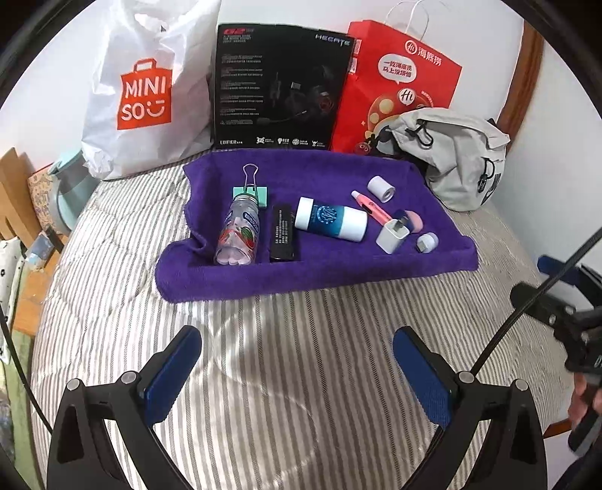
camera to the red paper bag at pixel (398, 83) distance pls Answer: Around 268 millimetres
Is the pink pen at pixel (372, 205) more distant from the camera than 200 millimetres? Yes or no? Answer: Yes
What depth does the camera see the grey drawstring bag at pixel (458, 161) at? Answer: Around 289 millimetres
